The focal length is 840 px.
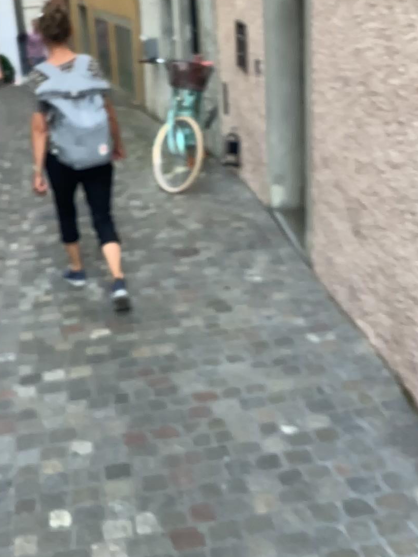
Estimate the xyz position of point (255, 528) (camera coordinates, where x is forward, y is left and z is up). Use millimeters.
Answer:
(2515, -131, -716)

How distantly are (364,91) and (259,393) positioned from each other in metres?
1.22

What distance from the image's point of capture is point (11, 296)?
14.9 feet

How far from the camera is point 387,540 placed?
2.44 m

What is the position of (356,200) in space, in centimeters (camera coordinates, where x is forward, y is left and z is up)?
(346, -60, 32)

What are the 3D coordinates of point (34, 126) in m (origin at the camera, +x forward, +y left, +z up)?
(4.08, 0.86, 0.75)

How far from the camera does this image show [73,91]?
162 inches

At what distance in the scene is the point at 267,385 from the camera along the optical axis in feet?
11.0

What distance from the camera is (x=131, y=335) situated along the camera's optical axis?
3967 millimetres

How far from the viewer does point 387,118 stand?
2.95m

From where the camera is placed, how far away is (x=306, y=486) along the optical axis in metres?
2.70

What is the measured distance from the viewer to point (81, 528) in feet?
8.43

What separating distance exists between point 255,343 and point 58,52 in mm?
1724

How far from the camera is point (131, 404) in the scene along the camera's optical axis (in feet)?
10.8

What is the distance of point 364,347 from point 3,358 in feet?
5.17
